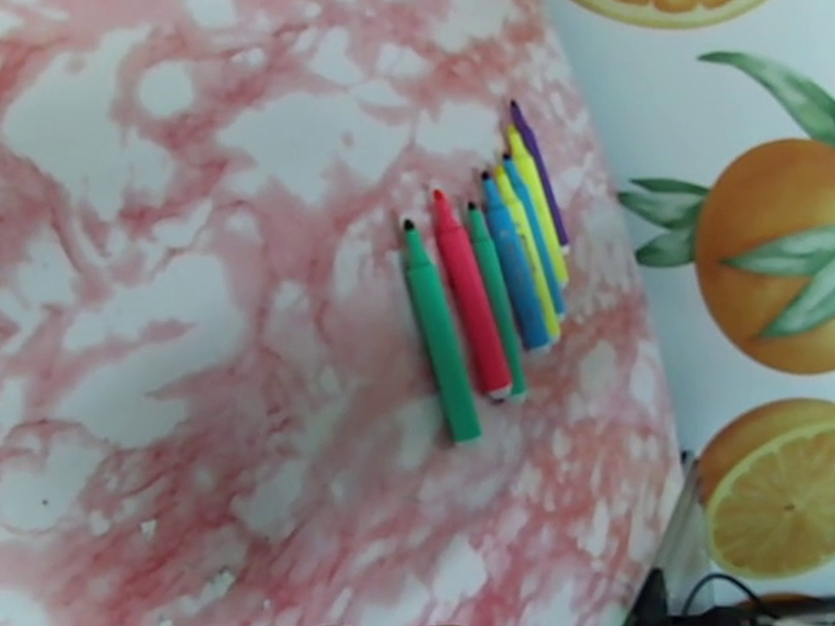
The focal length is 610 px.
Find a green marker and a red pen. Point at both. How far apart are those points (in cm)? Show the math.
Green marker: pixel (429, 300), depth ≈ 31.0 cm
Red pen: pixel (452, 240), depth ≈ 33.3 cm
Offset in the image plane ≈ 3.8 cm
Depth offset = 33.3 - 31.0 = 2.3 cm
Distance = sqrt(offset in the image plane^2 + depth offset^2) = sqrt(3.8^2 + 2.3^2) = 4.4 cm
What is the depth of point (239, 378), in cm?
23.1
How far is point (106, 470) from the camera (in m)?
0.185
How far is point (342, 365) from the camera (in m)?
0.272
